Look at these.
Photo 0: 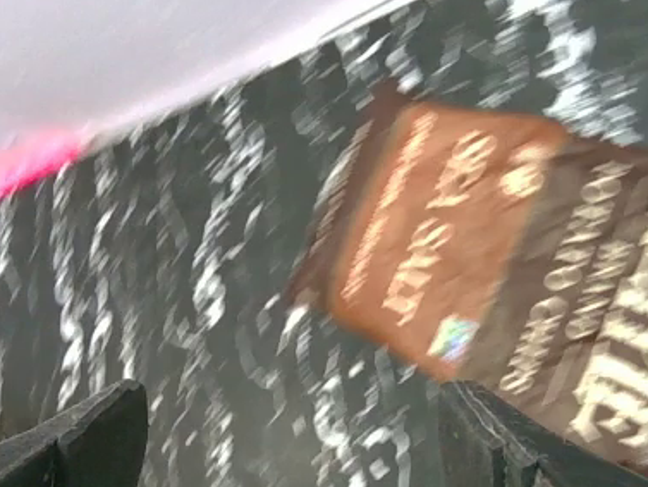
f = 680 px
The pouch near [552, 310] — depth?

Around 37.3cm.

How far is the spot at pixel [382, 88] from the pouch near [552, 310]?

Around 21.2cm.

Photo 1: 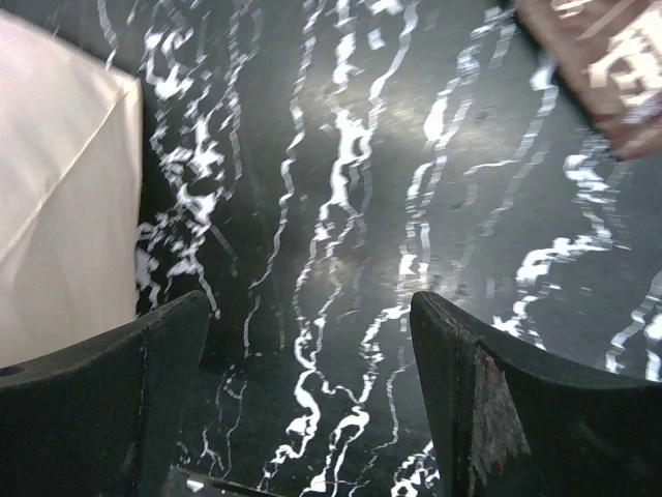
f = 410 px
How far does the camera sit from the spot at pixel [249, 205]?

Around 29.2cm.

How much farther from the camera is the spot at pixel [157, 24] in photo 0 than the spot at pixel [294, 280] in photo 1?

24.2cm.

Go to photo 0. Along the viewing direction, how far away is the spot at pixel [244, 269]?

Around 52.8cm.

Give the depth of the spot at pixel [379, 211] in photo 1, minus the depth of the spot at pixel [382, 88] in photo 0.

-21.1cm.

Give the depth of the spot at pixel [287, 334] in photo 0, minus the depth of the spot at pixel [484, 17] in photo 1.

23.9cm.

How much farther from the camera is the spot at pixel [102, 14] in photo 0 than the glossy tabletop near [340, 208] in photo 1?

24.7cm.

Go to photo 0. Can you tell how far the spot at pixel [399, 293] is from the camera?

Around 41.8cm.

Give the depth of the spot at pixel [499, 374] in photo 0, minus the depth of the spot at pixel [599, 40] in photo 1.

14.5cm.

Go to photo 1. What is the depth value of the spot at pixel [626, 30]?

Around 23.4cm.

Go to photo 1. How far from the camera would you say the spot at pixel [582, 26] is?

Around 23.6cm.

